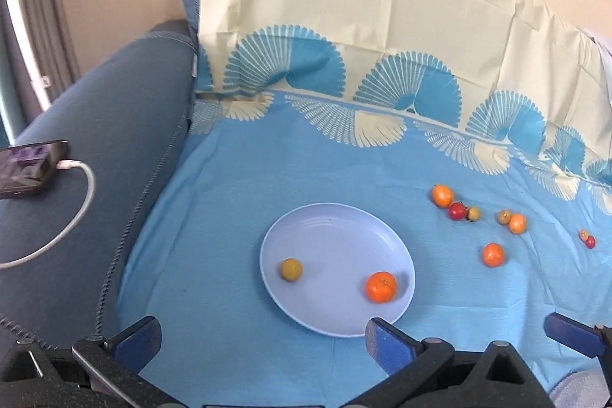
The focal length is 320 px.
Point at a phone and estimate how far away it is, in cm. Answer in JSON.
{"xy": [14, 172], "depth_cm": 24.0}
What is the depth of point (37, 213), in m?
0.23
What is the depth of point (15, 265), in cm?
20.2
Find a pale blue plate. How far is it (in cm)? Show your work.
Pixel: (341, 245)
Edges: (265, 236), (409, 304)
Size in the image = √((409 − 265)² + (304 − 236)²) = 159 px
Real size ≈ 19.6 cm
Depth = focal length × real size ÷ size in the image = 320 × 19.6 ÷ 159 = 39.4 cm
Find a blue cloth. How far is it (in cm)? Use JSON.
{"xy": [230, 348], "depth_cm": 32.6}
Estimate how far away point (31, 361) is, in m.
0.07
